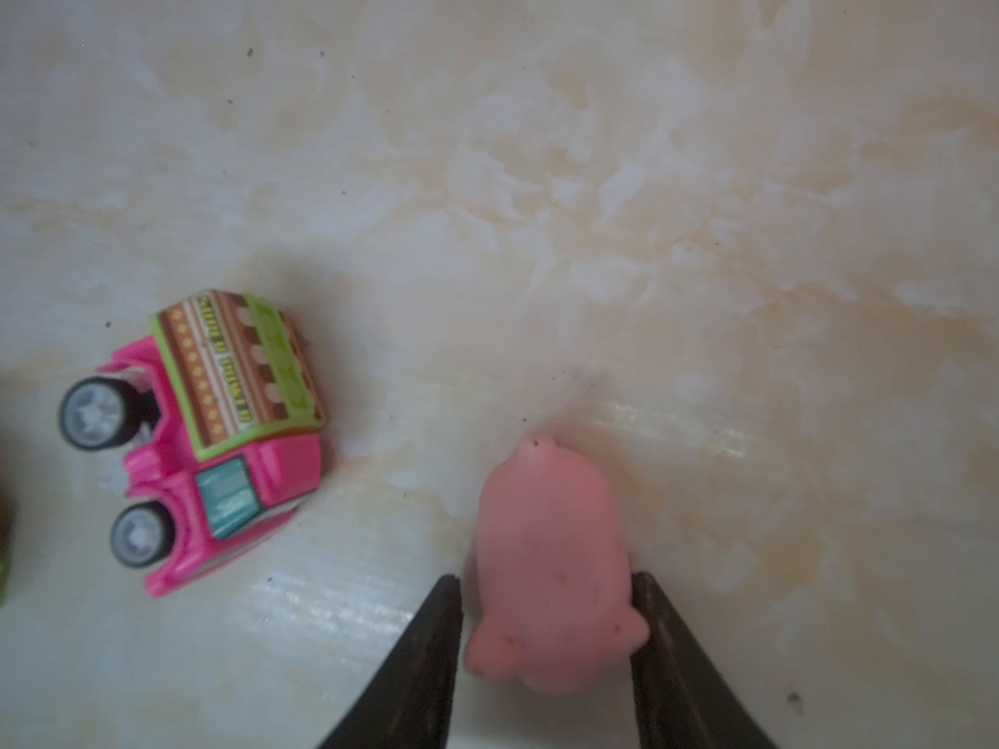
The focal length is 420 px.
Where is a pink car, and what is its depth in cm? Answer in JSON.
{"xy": [227, 466], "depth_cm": 8.1}
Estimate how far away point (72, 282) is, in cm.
11.0
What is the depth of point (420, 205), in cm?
10.8
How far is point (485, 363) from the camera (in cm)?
10.5
